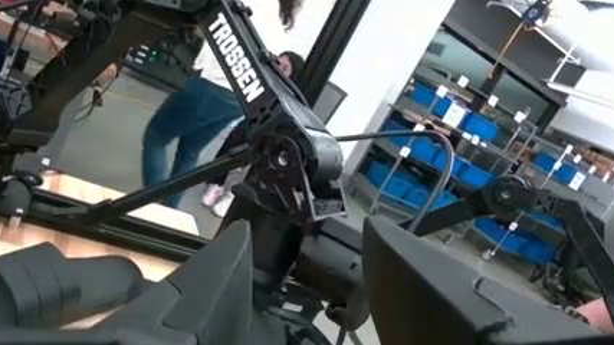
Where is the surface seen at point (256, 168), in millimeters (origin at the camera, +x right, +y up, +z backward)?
(-44, 3, -398)

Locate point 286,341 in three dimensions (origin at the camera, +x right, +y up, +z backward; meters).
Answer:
(-0.018, -0.140, -0.389)

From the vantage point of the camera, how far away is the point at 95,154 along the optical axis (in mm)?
3028

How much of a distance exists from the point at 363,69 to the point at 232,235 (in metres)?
4.566

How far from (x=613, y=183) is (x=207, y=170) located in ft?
18.712

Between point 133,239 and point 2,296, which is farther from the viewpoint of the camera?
point 133,239

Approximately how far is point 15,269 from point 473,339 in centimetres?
52.7

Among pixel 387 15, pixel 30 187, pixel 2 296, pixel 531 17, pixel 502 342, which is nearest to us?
pixel 502 342

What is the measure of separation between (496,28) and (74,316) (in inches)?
237.23

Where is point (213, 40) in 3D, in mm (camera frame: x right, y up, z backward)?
(-92, 129, -446)

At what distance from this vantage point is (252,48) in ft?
1.421

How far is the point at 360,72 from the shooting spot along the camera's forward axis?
4.506 metres

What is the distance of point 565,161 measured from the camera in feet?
18.262

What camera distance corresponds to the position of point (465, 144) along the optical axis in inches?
217.15

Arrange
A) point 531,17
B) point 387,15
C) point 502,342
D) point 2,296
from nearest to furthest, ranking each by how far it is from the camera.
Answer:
point 502,342
point 2,296
point 387,15
point 531,17

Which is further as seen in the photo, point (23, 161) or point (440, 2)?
point (440, 2)

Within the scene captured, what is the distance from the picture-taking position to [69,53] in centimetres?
53.7

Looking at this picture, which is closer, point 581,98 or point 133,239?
point 133,239

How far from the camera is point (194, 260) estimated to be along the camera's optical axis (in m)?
0.079

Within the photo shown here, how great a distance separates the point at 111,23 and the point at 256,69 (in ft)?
0.659

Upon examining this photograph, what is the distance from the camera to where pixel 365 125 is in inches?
187.12

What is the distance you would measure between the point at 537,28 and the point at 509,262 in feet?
9.600

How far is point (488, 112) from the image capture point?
224.34 inches
